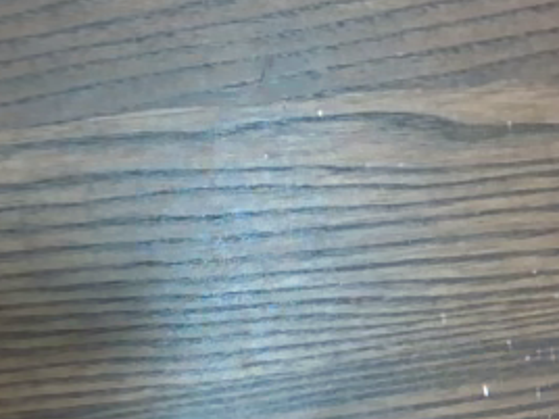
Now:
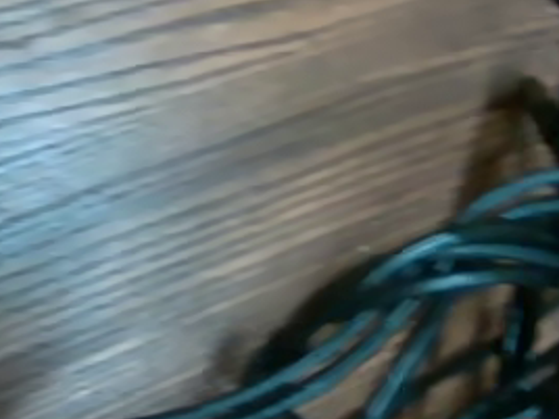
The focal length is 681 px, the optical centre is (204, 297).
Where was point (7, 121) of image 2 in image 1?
out of view
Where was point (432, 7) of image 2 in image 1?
out of view
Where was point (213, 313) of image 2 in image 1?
out of view
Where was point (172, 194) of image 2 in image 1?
out of view
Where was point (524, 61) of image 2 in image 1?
out of view
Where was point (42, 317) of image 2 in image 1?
out of view
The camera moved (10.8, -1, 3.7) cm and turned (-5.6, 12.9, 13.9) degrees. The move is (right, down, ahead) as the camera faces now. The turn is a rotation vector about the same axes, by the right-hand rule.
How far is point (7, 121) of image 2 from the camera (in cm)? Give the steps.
In image 1: out of view, so can't triangulate
Estimated depth ≈ 17.0 cm
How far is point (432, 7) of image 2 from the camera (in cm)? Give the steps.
In image 1: out of view, so can't triangulate
Estimated depth ≈ 21.4 cm
